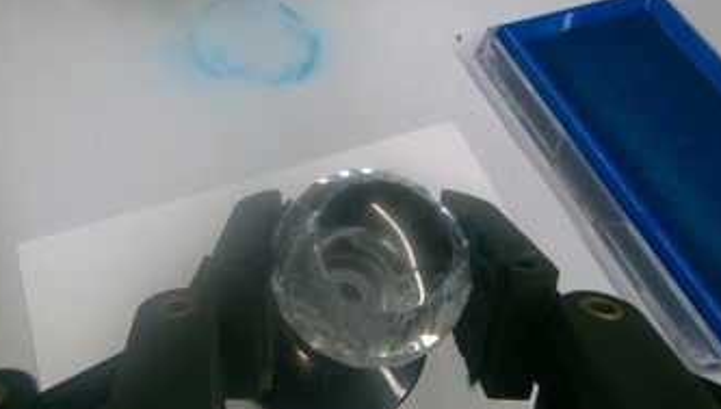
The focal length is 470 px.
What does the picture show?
Two dark gripper fingers hold a clear, faceted round knob above a piece of white paper, with a blue ink pad to the right and a faint blue ring mark behind.

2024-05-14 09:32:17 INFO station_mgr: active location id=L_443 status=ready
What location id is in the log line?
L_443

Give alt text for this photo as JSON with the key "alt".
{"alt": "A robot gripper holding a clear faceted glass knob over white paper, beside a blue ink pad"}

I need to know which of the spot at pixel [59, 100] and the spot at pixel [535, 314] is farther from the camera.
the spot at pixel [59, 100]

